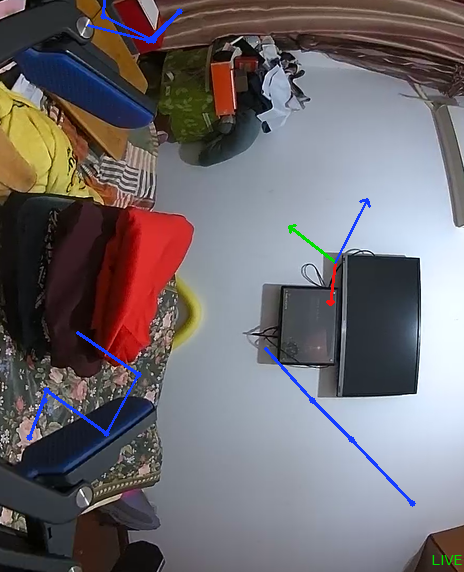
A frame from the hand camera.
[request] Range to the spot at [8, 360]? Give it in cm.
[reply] 42 centimetres.
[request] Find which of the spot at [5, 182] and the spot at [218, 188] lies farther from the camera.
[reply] The spot at [218, 188].
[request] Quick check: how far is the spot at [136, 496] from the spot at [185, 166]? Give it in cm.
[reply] 186 centimetres.
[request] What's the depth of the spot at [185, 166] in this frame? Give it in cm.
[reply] 175 centimetres.
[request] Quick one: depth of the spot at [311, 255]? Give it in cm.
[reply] 160 centimetres.
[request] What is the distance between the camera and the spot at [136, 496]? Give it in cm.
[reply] 141 centimetres.
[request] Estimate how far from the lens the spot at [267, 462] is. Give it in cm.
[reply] 152 centimetres.
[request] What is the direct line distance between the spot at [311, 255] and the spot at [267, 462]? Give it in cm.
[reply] 111 centimetres.
